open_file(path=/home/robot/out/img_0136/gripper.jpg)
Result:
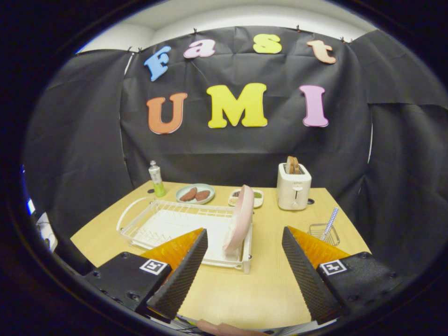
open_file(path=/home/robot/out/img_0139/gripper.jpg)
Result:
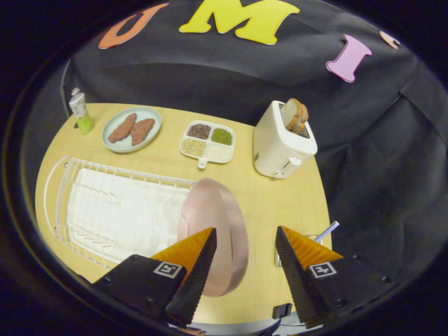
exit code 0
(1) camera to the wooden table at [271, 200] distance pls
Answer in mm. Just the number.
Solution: 403
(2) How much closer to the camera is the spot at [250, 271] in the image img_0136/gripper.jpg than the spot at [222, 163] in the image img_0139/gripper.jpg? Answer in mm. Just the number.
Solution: 151
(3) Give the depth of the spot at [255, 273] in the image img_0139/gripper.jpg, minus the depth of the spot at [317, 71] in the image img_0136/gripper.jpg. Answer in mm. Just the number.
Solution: -318
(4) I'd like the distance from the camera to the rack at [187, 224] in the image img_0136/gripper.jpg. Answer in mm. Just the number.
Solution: 499
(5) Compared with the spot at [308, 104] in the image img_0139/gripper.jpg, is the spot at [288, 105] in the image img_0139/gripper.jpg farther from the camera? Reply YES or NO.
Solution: NO
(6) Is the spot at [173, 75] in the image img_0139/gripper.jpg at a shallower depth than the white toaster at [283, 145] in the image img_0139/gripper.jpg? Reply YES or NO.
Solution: NO
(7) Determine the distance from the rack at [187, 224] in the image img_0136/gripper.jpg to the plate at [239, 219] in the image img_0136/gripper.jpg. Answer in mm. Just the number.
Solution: 298
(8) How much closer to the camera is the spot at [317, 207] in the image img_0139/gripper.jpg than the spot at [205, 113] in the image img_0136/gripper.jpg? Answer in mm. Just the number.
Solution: 439
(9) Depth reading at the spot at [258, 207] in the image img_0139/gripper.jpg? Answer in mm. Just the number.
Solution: 388
